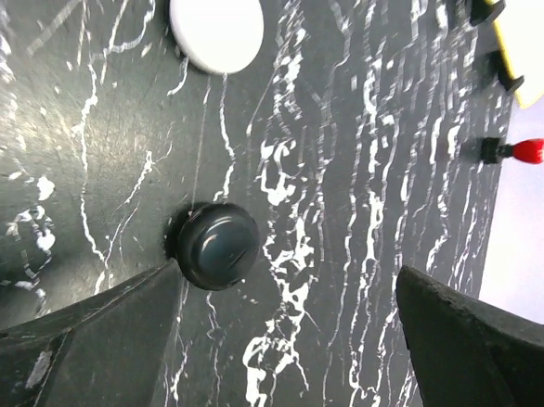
fingertips to the black round case seen at (218, 245) under 7.3 cm? Return a boolean.
=> True
